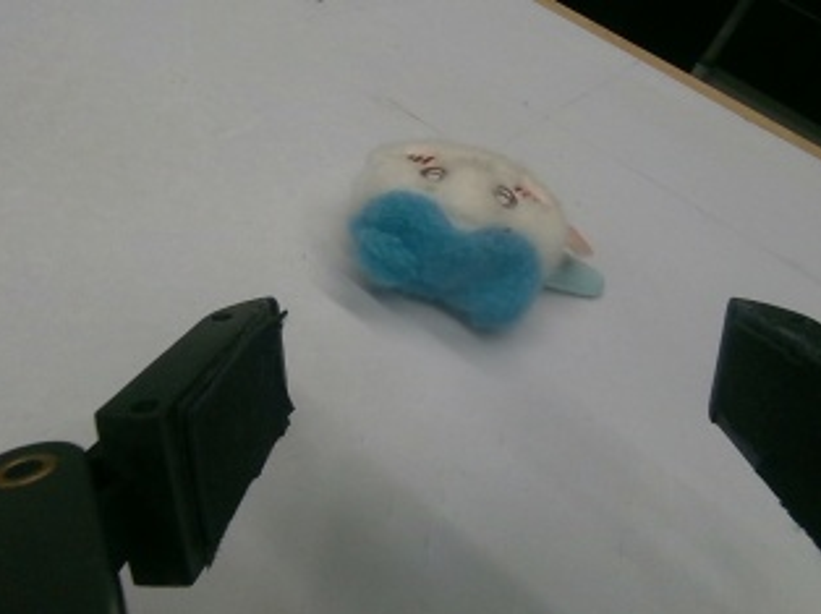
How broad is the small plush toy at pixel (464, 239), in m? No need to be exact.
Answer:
0.05
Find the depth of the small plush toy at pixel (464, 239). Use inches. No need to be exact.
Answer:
6
